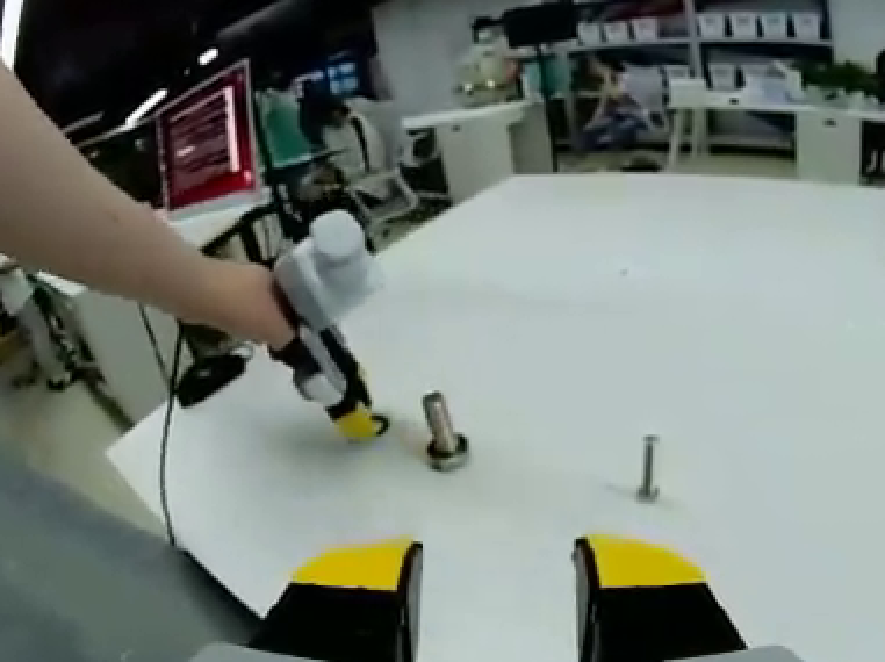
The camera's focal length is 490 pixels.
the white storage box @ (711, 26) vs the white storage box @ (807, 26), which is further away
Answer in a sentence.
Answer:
The white storage box @ (711, 26) is more distant.
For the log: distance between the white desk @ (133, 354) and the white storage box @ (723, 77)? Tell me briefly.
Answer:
Just about 536.0 centimeters.
